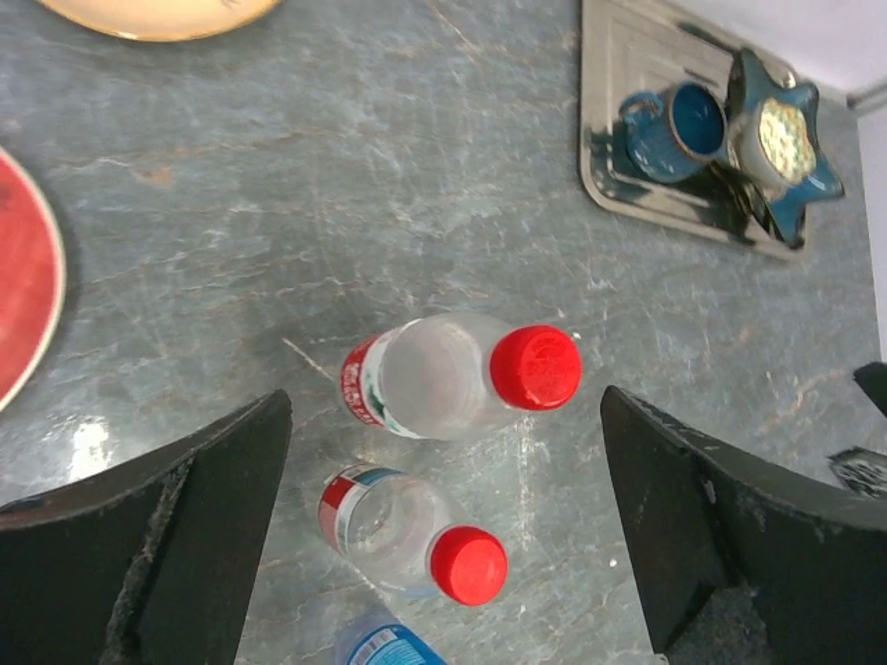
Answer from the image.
Toward the red cap @ (537, 360), how far does the bottle @ (392, 522) need to go in each camera direction: left/right, up/down, forward/back?
6.0 cm right, then 8.6 cm up, then 7.7 cm back
Is the straight-line separation between the blue cup and the gripper's fingertips more than 100 cm? True or false?
false
